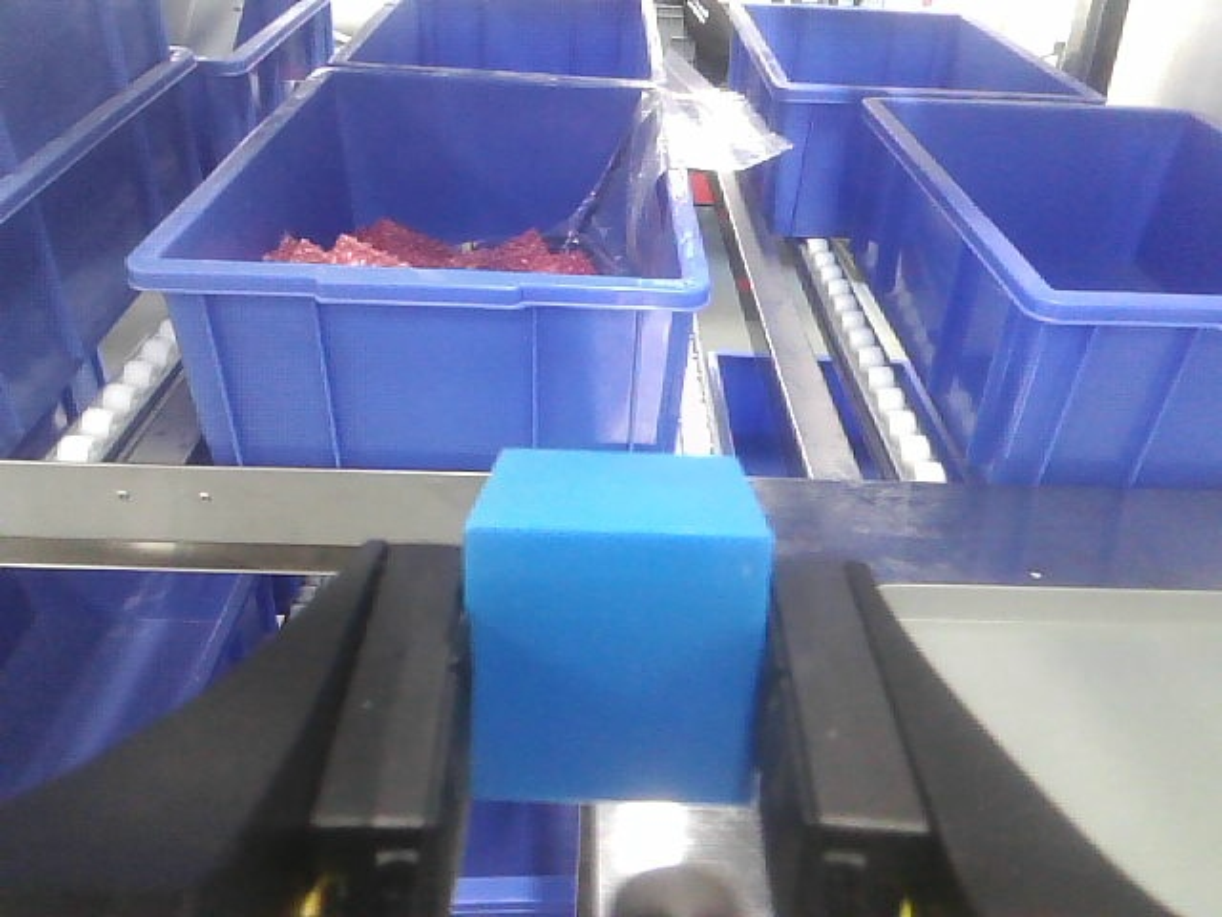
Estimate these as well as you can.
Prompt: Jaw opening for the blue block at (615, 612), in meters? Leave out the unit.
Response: 0.033

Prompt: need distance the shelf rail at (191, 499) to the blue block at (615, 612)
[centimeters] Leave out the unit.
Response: 61.6

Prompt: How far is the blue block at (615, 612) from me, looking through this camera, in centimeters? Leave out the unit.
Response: 10.5

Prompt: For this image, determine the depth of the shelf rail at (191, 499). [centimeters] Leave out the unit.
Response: 65.4

